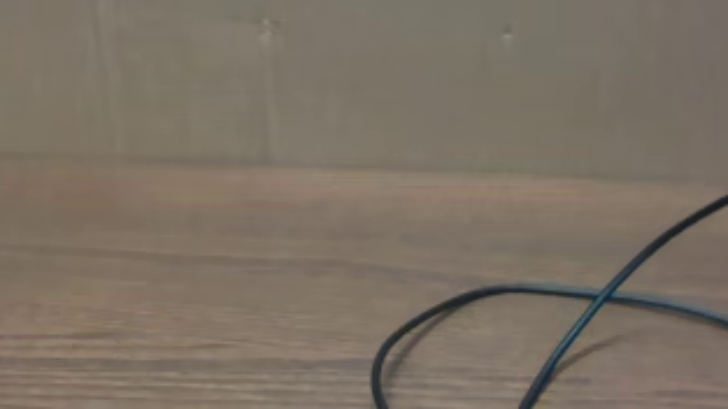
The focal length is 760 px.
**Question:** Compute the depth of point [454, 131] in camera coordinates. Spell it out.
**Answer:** twenty-four inches

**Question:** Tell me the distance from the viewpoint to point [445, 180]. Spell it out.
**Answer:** twenty-five inches

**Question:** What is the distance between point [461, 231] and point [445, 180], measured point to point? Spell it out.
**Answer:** three inches

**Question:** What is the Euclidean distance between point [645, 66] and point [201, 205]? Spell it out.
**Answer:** fourteen inches

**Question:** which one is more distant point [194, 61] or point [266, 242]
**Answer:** point [194, 61]

